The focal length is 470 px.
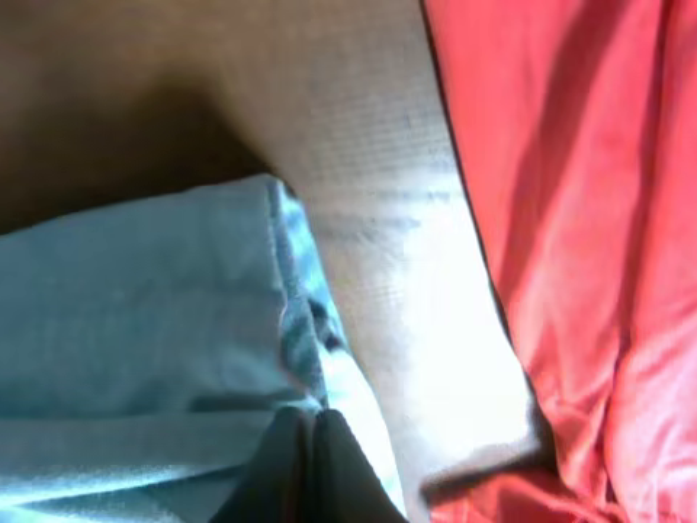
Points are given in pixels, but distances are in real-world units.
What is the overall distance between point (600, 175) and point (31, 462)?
178 mm

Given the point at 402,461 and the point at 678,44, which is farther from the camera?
the point at 402,461

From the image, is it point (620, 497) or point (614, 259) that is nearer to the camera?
point (614, 259)

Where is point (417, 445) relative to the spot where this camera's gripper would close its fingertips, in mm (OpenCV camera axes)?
(41, 54, 136)

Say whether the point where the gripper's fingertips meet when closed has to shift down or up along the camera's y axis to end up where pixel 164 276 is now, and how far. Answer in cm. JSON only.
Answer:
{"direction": "up", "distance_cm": 3.1}

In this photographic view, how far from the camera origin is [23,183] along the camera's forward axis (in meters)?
0.126

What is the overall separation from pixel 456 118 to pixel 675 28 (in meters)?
0.055

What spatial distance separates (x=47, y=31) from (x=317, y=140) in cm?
7.3

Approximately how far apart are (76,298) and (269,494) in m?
0.086

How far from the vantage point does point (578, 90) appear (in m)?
0.131

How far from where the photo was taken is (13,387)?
0.388 feet

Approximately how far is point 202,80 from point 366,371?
0.127 meters

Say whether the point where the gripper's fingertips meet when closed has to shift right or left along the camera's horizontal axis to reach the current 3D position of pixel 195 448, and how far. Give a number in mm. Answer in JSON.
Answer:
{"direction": "left", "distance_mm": 30}

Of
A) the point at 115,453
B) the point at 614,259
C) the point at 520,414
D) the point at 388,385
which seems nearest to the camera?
the point at 115,453

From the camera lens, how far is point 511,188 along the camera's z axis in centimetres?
15.1

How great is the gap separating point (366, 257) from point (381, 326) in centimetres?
3.3

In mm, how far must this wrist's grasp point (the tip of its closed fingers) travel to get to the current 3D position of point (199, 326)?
41

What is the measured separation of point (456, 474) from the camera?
0.251 m

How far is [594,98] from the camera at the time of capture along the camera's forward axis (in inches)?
5.17

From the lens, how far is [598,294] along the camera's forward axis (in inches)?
6.77

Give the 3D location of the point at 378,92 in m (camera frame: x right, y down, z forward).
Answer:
(0.008, -0.047, 0.133)

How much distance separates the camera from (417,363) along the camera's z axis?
19.8cm

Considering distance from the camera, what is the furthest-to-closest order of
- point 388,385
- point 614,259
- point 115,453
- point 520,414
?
point 520,414 > point 388,385 > point 614,259 > point 115,453

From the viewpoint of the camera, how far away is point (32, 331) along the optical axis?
117 mm

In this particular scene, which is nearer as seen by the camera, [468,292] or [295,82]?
[295,82]

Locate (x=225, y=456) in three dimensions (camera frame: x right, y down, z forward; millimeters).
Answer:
(-31, 49, 116)

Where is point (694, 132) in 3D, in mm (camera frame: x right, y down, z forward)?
(95, -35, 138)
